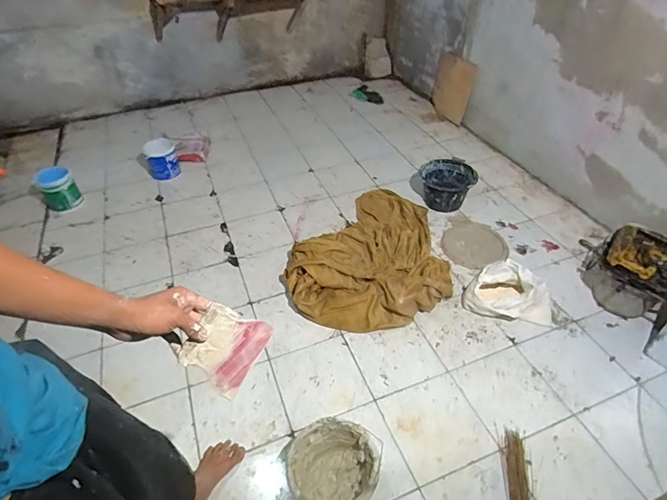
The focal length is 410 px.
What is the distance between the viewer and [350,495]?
121.2 cm

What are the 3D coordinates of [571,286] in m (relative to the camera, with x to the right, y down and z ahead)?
(1.024, 0.159, 1.776)

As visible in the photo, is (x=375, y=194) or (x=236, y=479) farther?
(x=375, y=194)

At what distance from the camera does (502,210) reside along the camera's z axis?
2262 millimetres

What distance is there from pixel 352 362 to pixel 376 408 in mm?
194

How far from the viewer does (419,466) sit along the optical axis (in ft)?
4.204

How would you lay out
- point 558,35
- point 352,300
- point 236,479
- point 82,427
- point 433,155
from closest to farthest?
point 82,427, point 236,479, point 352,300, point 558,35, point 433,155

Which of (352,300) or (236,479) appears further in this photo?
(352,300)

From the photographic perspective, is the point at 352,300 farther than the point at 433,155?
No

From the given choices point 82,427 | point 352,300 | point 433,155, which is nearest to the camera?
point 82,427

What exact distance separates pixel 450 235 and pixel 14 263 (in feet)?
6.061

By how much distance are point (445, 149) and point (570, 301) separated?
1.316 meters

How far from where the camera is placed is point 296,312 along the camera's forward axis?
1727 mm

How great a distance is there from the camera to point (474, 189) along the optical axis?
2.415 meters

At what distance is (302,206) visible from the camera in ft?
7.486

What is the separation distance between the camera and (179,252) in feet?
6.619

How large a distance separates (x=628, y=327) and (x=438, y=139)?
1636mm

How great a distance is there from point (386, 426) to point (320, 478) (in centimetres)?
26.9

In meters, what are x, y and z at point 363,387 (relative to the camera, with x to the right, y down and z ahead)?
(0.106, 0.493, 1.476)

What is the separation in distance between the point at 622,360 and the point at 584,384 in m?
0.215

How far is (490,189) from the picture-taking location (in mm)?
2359

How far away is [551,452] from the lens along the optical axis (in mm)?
1305

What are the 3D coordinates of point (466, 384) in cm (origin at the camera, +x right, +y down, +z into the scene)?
(47.5, 48.2, 147.3)
